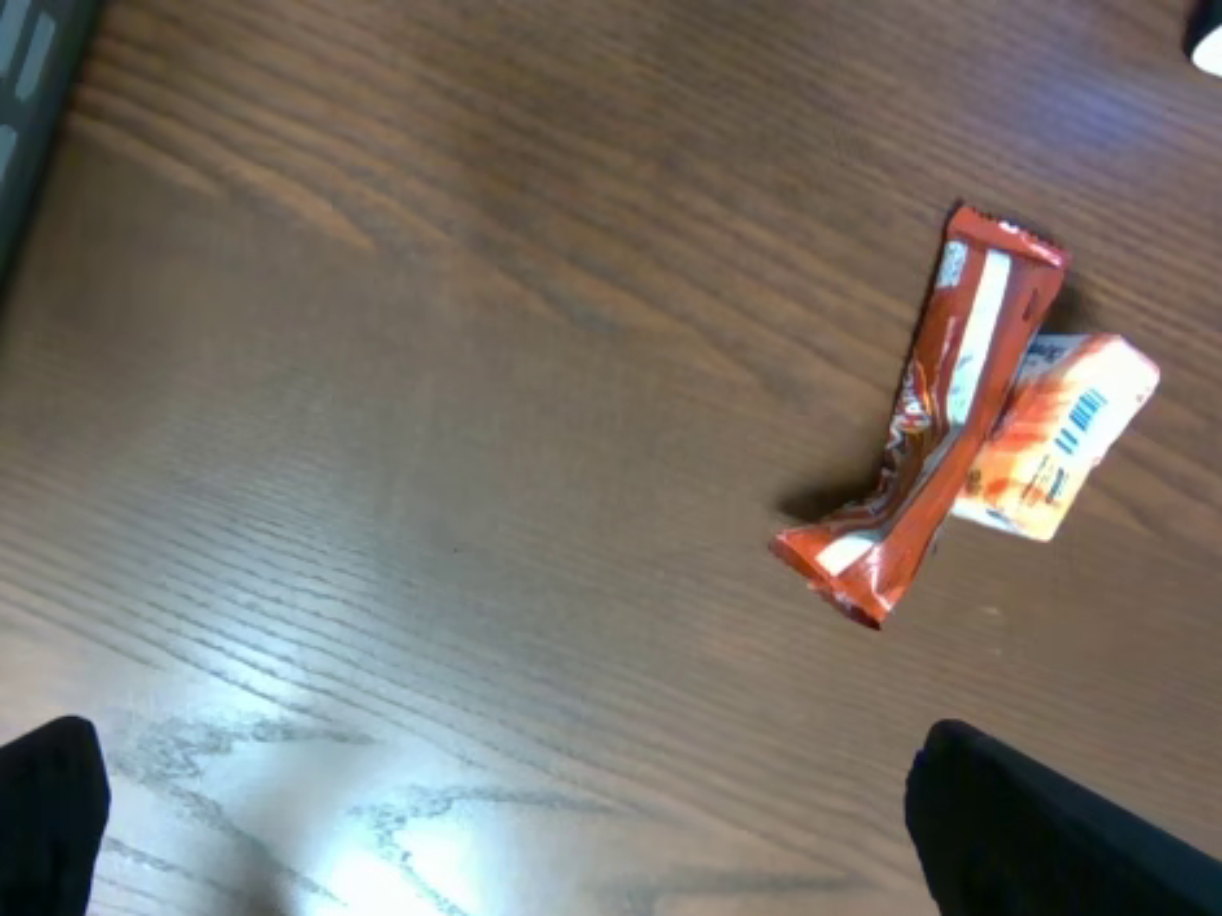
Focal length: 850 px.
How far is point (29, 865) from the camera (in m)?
0.082
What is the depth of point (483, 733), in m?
0.343
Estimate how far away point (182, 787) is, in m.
0.336
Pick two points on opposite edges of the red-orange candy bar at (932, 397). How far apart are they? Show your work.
Physical size ≈ 17.1 cm
Endpoints: (822, 598), (1024, 232)
Size in the image = √((1024 − 822)² + (598 − 232)²) = 418 px
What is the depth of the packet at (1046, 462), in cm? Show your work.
Physical size ≈ 7.7 cm
Endpoints: (1013, 533), (1108, 334)
Size in the image = √((1108 − 1013)² + (533 − 334)²) = 221 px
Depth = focal length × physical size / size in the image = 850 × 7.7 / 221 = 29.6 cm
